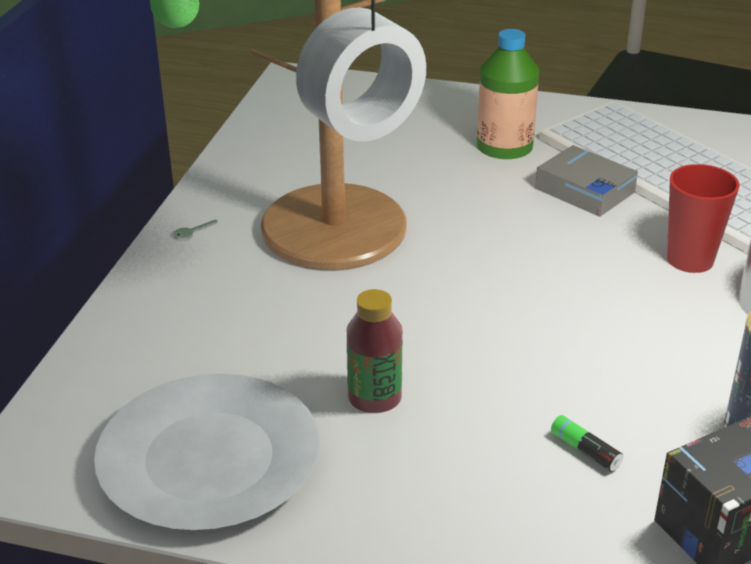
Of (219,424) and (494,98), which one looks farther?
(494,98)

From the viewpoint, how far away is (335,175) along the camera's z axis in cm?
126.0

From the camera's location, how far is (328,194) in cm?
127.4

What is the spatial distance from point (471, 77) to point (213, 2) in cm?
86.7

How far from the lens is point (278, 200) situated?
133.8 centimetres

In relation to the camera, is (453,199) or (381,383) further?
(453,199)

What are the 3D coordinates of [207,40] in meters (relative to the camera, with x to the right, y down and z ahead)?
(-0.521, -0.749, 3.734)

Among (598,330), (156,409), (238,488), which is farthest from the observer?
(598,330)

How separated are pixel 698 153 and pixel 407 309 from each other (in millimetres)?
447

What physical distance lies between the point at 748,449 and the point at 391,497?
284 millimetres

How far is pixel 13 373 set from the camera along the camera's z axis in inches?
56.93

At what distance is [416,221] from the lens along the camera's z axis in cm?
132.7

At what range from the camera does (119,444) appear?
1.024m

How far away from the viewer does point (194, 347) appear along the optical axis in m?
1.149

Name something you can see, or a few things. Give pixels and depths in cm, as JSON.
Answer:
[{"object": "plate", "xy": [206, 451], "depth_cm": 102.7}]

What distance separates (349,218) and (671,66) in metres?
1.432

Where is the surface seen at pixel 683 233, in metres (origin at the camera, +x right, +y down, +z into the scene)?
(0.311, -0.049, 1.218)

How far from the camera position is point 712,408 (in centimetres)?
107.5
